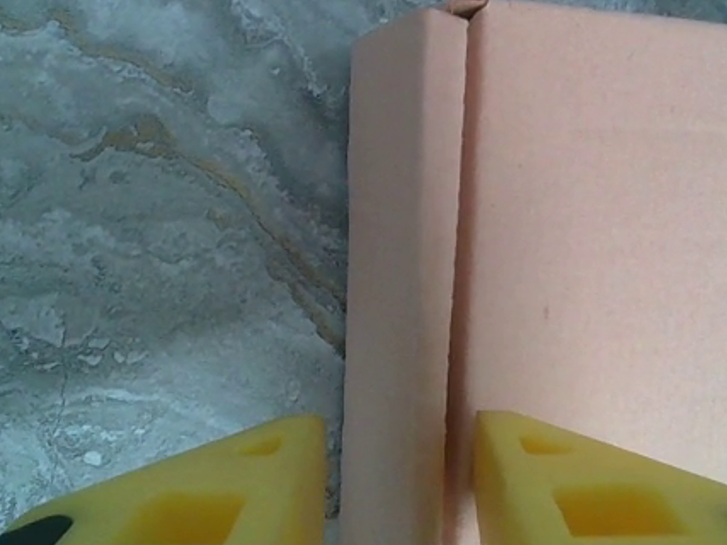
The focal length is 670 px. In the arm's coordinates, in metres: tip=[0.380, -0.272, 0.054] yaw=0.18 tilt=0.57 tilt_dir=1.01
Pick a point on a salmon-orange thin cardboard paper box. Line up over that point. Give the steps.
Salmon-orange thin cardboard paper box: pixel (637, 232)
Going straight down, the gripper lands at: (395, 451)
Offset right in the image ≈ 0.036 m
Offset up in the image ≈ 0.030 m
Image right, in the arm's axes = (cos(yaw), sin(yaw)) = (cos(0.18), sin(0.18)) = (0.984, 0.179)
Image up, in the arm's axes = (-sin(yaw), cos(yaw)) = (-0.179, 0.984)
Move = offset right × image right + offset up × image up = 0.036 × (0.984, 0.179) + 0.030 × (-0.179, 0.984) = (0.030, 0.036) m
Target = tip + move = (0.380, -0.272) + (0.030, 0.036) = (0.410, -0.236) m
Length of the move = √(0.030² + 0.036²) = 0.047 m
Already lined up (within 0.02 m)? 0.047 ≥ 0.02, so no
